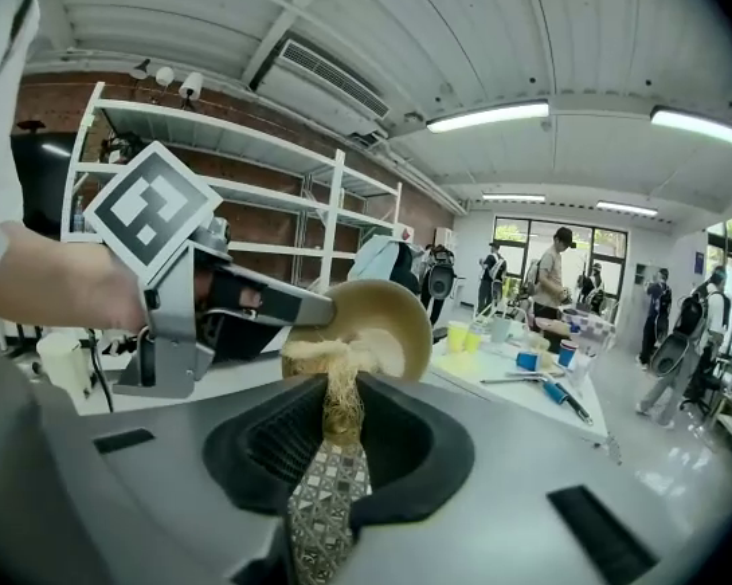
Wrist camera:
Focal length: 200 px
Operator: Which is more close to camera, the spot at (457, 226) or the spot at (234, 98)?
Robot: The spot at (234, 98)
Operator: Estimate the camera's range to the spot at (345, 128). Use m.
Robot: ~2.01 metres
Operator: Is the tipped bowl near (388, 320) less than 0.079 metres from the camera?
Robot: No
